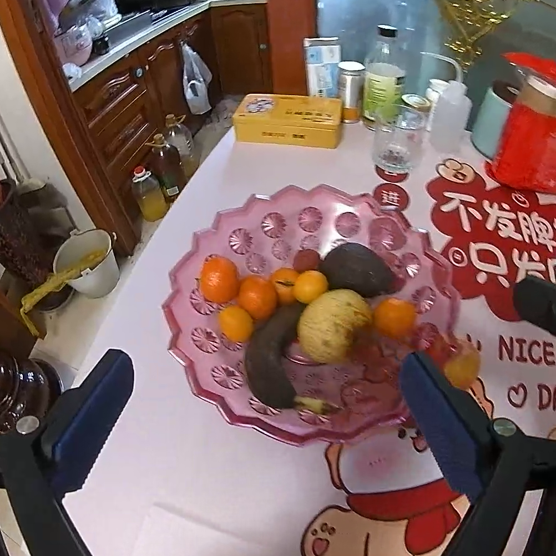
When the red-and-white printed mat at 487,239 and the yellow tin at 288,120 are compared by camera distance, the farther is the yellow tin.
The real width of the yellow-green pear-like fruit at 334,325 is roughly 5.3 centimetres.
The camera is separated from the dark overripe banana at 273,361 by 28.4 centimetres.
The dark avocado at 357,269 lies at roughly 31.9 centimetres from the camera.
The distance between the lens and the pink scalloped fruit dish at 204,328 is 31.8 centimetres.
